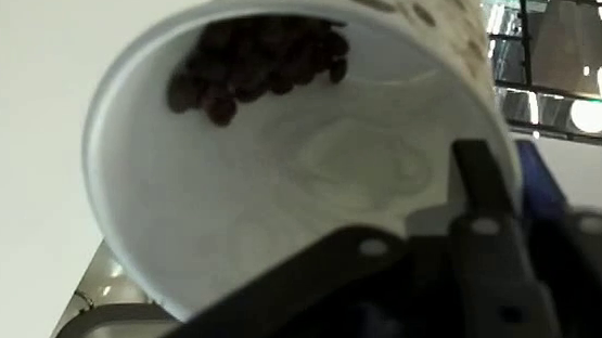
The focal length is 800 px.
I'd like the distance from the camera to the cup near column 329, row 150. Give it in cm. Close to 21 cm.
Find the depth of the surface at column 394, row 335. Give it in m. 0.12 m, roughly.
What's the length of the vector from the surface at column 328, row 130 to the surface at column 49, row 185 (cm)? Estimated: 29 cm.
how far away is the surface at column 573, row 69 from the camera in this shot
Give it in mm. That's 4796 mm.
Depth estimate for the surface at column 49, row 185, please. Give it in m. 0.46 m or so.
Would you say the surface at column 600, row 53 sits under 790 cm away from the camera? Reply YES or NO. YES
